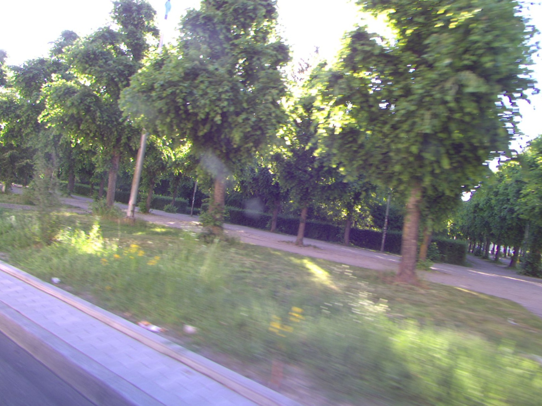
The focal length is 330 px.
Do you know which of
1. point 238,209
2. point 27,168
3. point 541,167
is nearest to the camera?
point 541,167

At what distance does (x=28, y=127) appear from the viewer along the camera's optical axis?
19304mm

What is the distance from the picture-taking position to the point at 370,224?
2908 cm

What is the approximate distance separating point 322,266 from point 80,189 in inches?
2519

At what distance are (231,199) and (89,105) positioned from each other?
25.5 meters

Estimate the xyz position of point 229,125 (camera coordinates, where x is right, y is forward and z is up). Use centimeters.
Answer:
(-126, 1041, 229)

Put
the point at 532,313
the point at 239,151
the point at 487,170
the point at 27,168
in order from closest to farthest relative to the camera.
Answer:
the point at 532,313
the point at 487,170
the point at 239,151
the point at 27,168

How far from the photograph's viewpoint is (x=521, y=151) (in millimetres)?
7406

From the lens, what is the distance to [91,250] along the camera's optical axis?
7069 mm

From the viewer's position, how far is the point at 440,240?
79.6ft

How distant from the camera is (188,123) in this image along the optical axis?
1007cm

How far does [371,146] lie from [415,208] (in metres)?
2.54

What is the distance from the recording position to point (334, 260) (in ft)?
43.4

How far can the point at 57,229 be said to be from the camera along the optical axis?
6205mm

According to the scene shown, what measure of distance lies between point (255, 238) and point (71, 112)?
9767 mm

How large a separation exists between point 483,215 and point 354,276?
33695 millimetres

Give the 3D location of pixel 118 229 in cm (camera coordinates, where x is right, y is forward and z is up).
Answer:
(-570, 1295, -97)

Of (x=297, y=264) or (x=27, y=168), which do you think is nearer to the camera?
(x=297, y=264)

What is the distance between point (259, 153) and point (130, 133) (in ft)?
26.1

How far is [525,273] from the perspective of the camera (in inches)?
839

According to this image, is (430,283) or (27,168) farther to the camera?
(27,168)

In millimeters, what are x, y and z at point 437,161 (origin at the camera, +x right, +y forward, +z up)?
(4169, 8136, 1004)

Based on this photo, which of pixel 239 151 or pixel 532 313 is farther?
pixel 239 151
